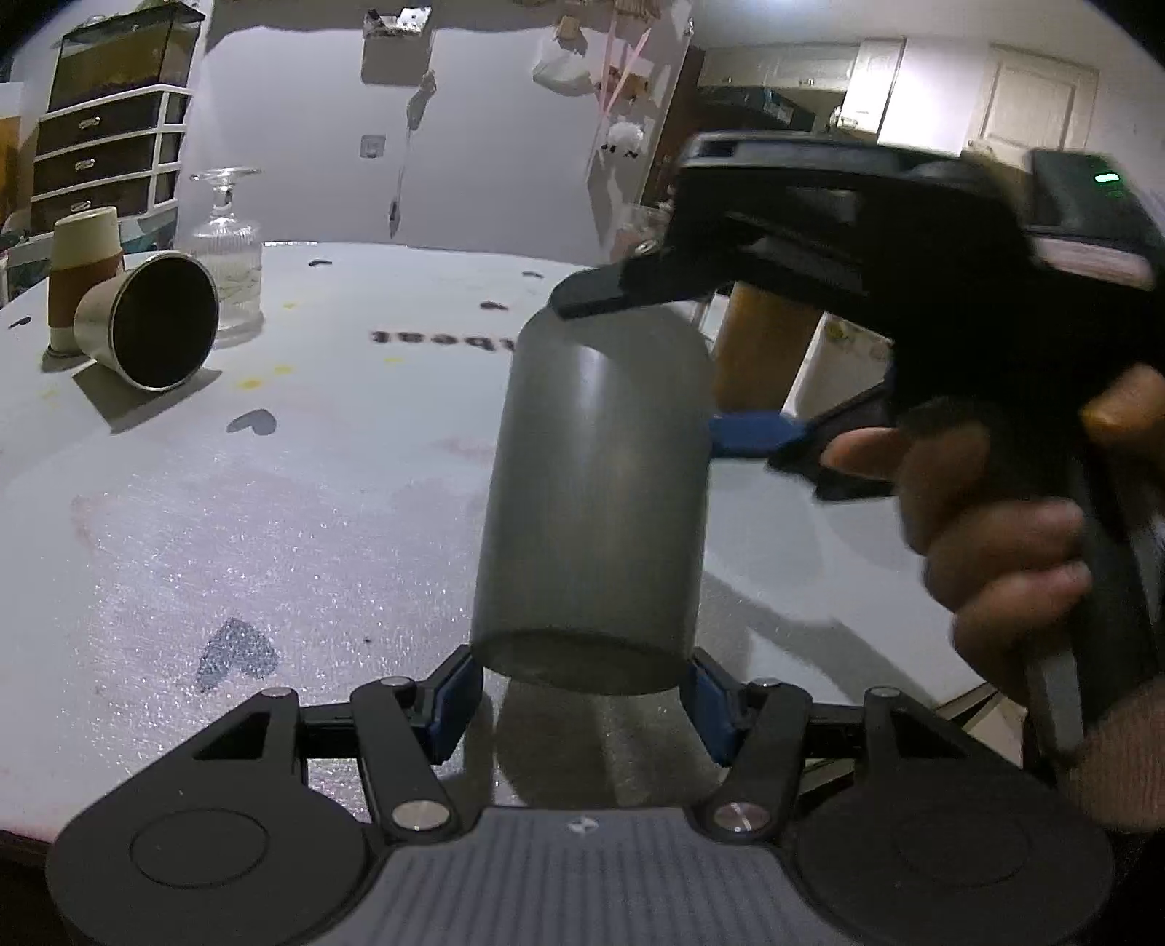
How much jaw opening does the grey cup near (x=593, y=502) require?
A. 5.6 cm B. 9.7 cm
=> A. 5.6 cm
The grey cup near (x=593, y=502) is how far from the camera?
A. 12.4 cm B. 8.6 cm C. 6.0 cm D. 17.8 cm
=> A. 12.4 cm
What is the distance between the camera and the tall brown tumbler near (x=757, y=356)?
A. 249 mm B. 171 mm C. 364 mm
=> C. 364 mm
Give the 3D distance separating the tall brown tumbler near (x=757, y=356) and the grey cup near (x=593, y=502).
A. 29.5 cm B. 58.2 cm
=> A. 29.5 cm
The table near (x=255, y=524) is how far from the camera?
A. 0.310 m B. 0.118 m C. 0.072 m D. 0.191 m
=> D. 0.191 m
